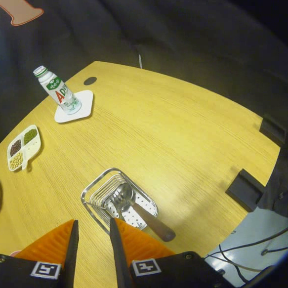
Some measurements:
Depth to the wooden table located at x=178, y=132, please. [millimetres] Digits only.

356

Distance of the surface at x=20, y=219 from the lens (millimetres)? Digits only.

281

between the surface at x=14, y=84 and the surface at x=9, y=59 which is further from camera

surface at x=14, y=84

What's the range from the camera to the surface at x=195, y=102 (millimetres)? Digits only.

400

